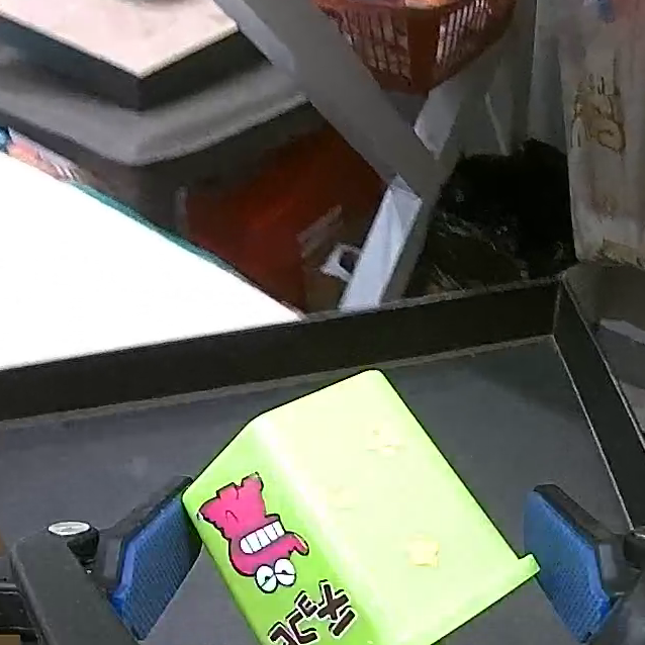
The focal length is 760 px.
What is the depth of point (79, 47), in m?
0.548
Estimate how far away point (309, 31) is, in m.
0.464
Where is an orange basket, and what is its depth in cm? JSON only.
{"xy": [423, 20], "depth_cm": 49.6}
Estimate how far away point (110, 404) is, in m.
0.301
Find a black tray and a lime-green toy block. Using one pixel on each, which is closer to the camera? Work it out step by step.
Black tray: at (443, 354), depth: about 31.3 cm
Lime-green toy block: at (352, 541), depth: about 10.2 cm
Comparison: 10.2 < 31.3
Closer to the camera: lime-green toy block
